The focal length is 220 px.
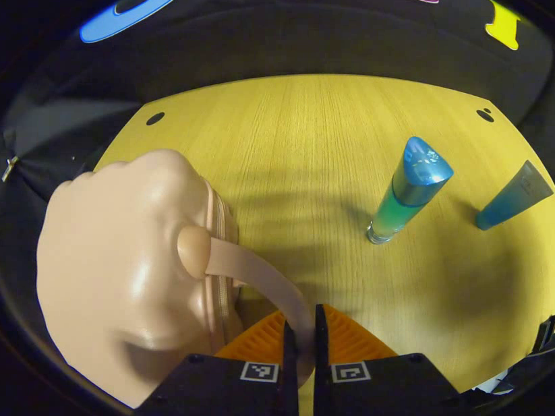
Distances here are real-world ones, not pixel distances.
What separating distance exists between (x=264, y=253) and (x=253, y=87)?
0.44m

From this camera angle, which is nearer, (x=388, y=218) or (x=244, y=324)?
(x=388, y=218)

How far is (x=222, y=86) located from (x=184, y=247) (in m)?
0.54

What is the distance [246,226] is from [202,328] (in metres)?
0.17

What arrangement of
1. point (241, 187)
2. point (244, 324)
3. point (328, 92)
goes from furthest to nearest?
point (328, 92), point (241, 187), point (244, 324)

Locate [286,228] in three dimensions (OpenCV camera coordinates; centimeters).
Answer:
(1.0, 2.8, 26.4)

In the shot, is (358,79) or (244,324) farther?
(358,79)

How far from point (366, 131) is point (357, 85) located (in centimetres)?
19.4

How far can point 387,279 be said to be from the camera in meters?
0.21

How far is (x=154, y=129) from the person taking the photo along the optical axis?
1.433ft

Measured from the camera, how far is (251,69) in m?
0.43

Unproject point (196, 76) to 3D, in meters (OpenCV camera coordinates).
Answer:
(-0.230, -0.386, 0.445)

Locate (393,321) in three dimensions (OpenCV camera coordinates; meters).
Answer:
(0.122, 0.143, 0.185)

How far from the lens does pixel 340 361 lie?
0.07 m

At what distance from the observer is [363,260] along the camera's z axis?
0.23 m

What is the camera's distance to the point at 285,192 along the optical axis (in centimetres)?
29.0

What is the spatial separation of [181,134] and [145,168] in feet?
1.05

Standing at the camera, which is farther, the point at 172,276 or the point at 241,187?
the point at 241,187

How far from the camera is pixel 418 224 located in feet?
0.77

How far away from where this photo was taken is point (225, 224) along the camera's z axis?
0.19 m

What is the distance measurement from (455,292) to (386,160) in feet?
0.78

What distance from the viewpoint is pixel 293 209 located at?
0.28 m

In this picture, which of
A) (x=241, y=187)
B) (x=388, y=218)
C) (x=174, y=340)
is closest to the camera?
(x=174, y=340)
